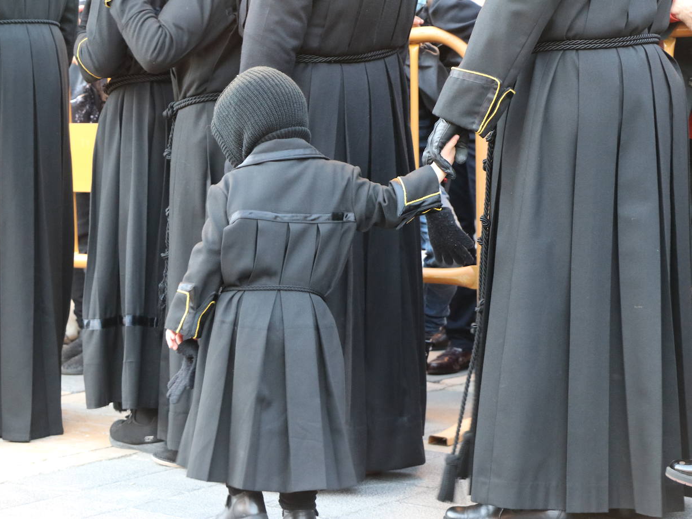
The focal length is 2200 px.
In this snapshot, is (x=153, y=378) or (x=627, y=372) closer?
(x=627, y=372)

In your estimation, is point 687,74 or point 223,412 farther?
point 687,74

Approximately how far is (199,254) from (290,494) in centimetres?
75

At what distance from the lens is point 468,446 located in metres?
6.87

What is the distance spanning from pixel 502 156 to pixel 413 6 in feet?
4.54

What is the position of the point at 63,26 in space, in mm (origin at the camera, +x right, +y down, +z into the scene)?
(-1295, -1068, 10050)

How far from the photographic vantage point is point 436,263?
32.3ft

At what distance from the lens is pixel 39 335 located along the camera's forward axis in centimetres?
957

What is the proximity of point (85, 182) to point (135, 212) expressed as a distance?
3.78 meters

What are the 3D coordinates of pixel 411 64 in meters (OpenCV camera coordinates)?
(0.30, -0.88, 9.88)

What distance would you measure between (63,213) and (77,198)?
3.85m

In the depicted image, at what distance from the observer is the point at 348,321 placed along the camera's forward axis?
760 cm

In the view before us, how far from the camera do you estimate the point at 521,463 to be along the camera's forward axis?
6428 mm

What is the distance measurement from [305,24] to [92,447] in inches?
102

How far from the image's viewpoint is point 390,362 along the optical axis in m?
7.98

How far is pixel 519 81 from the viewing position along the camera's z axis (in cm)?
668

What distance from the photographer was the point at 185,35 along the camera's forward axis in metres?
8.08

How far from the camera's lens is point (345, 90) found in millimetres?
7699

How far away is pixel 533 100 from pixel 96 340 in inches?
121

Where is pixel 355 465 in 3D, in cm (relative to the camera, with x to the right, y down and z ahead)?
(3, 72, 772)
